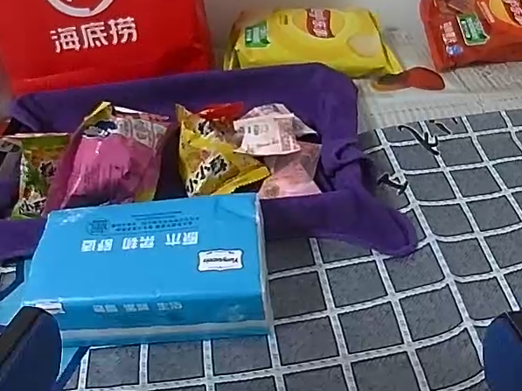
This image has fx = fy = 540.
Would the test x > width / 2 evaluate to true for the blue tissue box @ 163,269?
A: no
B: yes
A
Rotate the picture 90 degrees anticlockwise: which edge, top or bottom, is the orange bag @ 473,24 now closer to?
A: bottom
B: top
B
